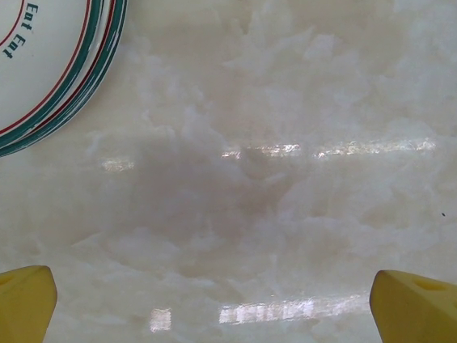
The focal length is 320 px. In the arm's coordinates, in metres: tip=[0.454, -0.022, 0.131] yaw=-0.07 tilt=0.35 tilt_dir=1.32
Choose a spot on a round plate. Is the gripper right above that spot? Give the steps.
Round plate: pixel (17, 73)
Spot straight below the gripper: (201, 201)
Gap right in the image ≈ -0.099 m
Gap up in the image ≈ 0.076 m
Image right, in the arm's axes = (cos(yaw), sin(yaw)) = (cos(-0.07), sin(-0.07)) = (0.998, -0.070)
Image up, in the arm's axes = (-sin(yaw), cos(yaw)) = (0.070, 0.998)
Move = gap right × image right + gap up × image up = -0.099 × (0.998, -0.070) + 0.076 × (0.070, 0.998) = (-0.093, 0.083) m
Target = tip + move = (0.454, -0.022) + (-0.093, 0.083) = (0.361, 0.061) m
Length of the move = √((-0.093)² + 0.083²) = 0.125 m
Lined up (within 0.02 m)? 0.125 ≥ 0.02, so no
